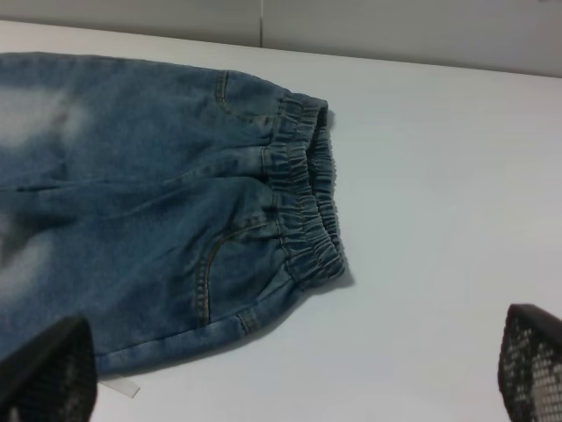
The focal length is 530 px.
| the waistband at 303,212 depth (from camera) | 472 millimeters. |
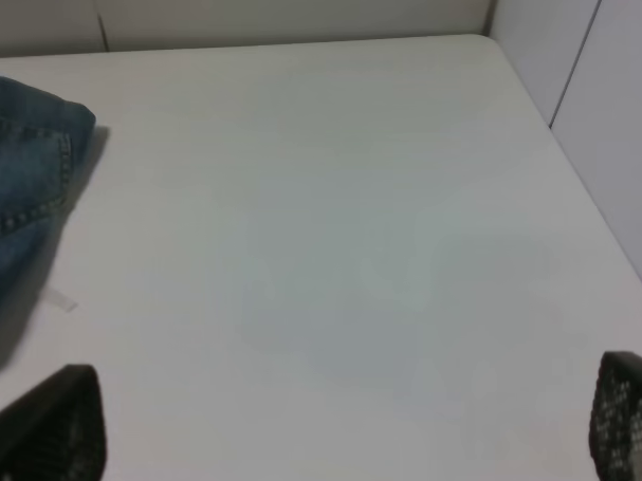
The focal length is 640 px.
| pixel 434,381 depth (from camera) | 417 millimeters. |
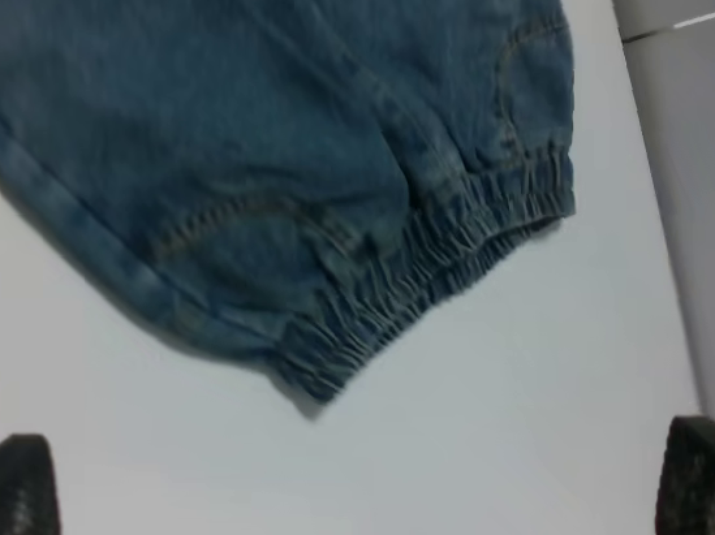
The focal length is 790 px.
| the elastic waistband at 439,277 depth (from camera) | 453 millimeters. |
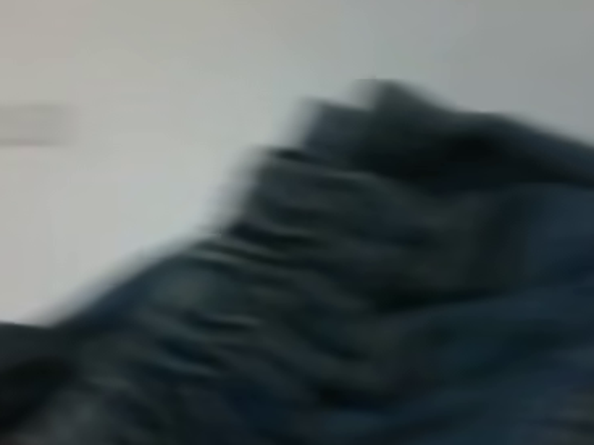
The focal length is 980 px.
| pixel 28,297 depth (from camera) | 255 millimeters. |
